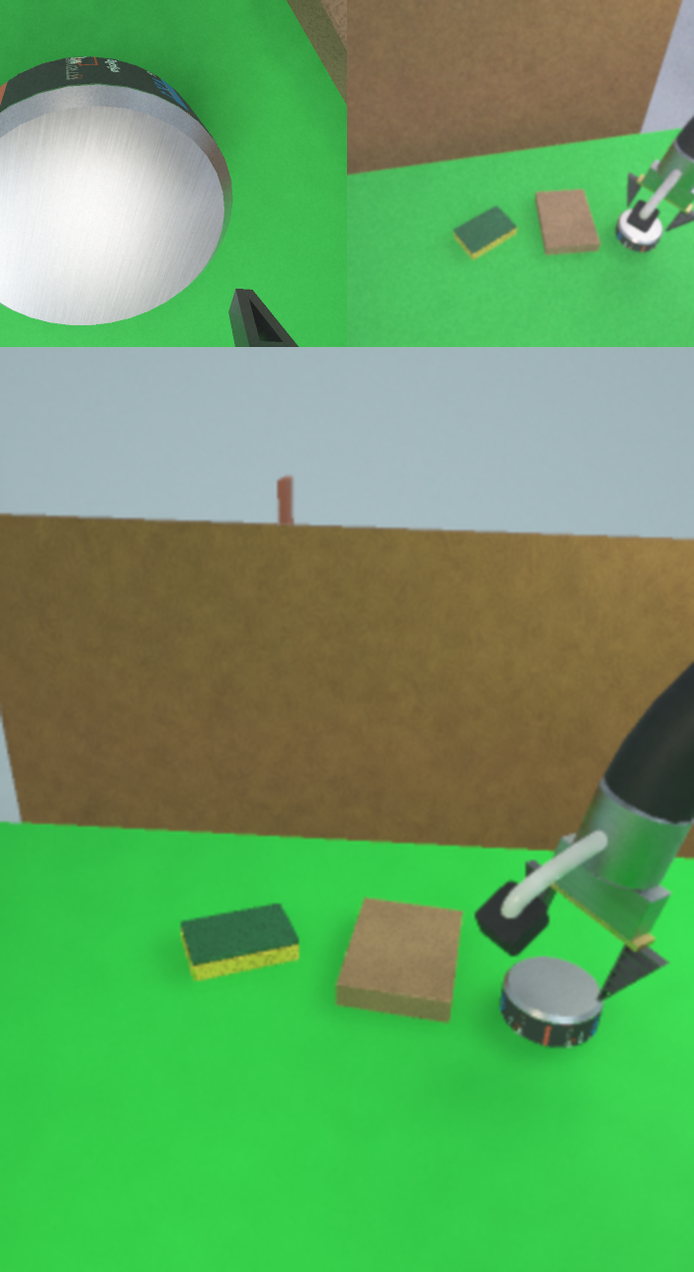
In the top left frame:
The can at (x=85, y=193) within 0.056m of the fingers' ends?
Yes

